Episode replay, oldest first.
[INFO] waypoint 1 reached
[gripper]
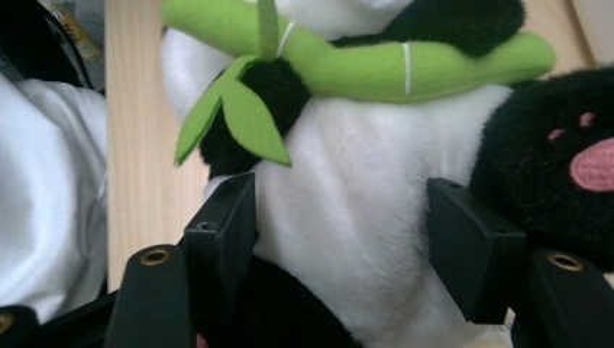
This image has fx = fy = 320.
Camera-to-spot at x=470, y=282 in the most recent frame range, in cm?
7.0
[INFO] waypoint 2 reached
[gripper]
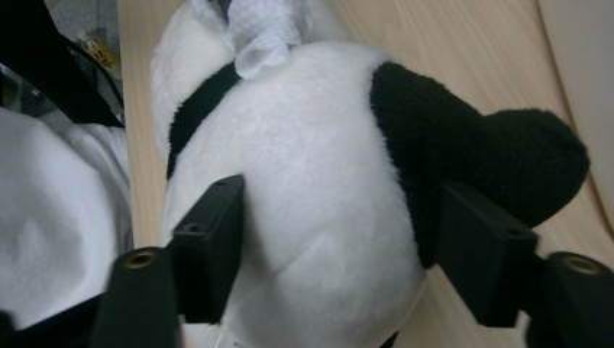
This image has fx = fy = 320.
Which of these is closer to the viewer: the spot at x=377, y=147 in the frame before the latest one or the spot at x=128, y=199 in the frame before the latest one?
spot at x=377, y=147 in the frame before the latest one
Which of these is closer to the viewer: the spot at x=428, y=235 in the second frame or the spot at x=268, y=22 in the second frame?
spot at x=428, y=235 in the second frame
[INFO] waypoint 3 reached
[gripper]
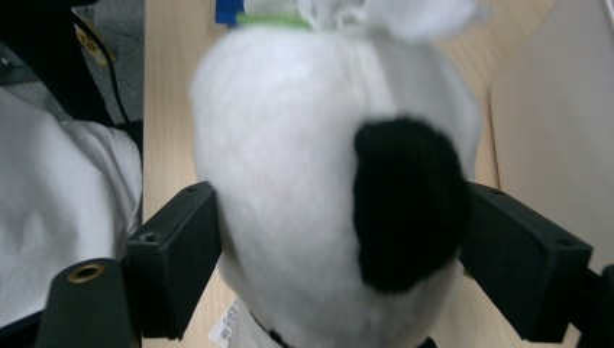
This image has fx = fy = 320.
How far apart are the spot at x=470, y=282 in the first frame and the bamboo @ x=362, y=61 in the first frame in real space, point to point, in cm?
6.8
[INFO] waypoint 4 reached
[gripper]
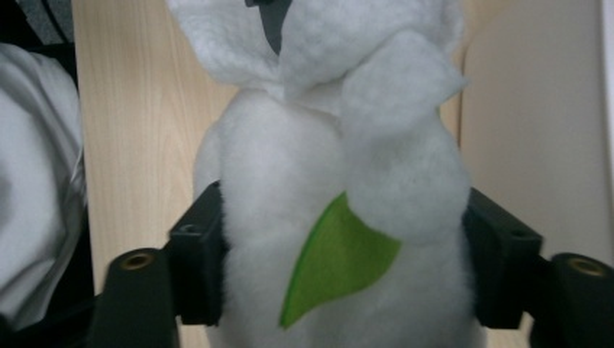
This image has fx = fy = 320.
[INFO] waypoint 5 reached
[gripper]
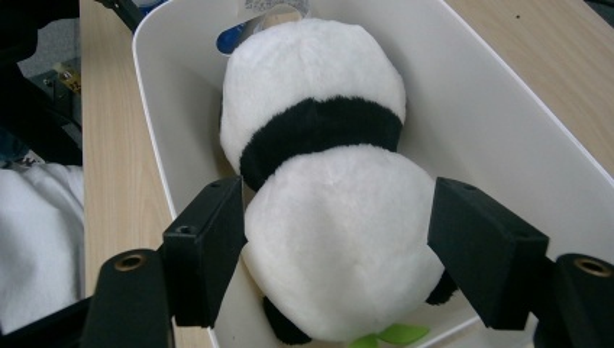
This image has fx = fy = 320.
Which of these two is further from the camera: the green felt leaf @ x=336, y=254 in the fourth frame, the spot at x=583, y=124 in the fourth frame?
spot at x=583, y=124 in the fourth frame
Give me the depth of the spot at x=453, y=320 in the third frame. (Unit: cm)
25.4
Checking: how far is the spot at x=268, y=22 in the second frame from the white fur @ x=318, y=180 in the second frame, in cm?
6.9
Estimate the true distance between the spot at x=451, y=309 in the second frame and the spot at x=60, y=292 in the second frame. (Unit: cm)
32.3
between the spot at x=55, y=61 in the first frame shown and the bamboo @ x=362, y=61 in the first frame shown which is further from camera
spot at x=55, y=61 in the first frame shown
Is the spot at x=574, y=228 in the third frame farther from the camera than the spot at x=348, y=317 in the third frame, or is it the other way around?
spot at x=574, y=228 in the third frame
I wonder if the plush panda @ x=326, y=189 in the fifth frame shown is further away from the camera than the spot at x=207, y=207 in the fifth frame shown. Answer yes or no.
Yes
